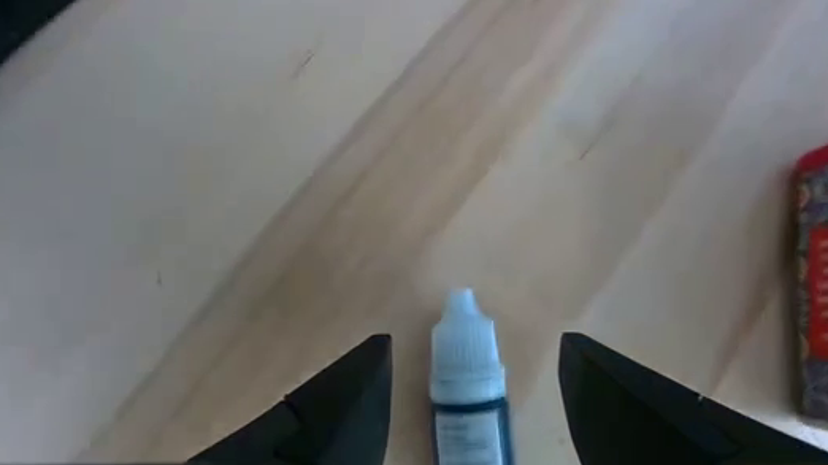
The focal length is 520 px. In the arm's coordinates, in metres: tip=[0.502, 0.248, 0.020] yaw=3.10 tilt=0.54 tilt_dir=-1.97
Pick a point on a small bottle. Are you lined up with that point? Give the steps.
Small bottle: at (470, 418)
Where the gripper would land: (483, 360)
Offset right in the picture ≈ -0.003 m
Offset up in the picture ≈ -0.012 m
Picture right, in the arm's axes = (cos(yaw), sin(yaw)) = (cos(3.10), sin(3.10)) = (-0.999, 0.042)
Picture up, in the arm's axes = (-sin(yaw), cos(yaw)) = (-0.042, -0.999)
Move = offset right * picture right + offset up * picture up = -0.003 * (-0.999, 0.042) + (-0.012) * (-0.042, -0.999) = (0.004, 0.012) m
New position = tip + move = (0.502, 0.248) + (0.004, 0.012) = (0.506, 0.260) m
Length of the move = sqrt(0.004^2 + 0.012^2) = 0.013 m
Lined up (within 0.02 m)? 0.013 < 0.02, so yes
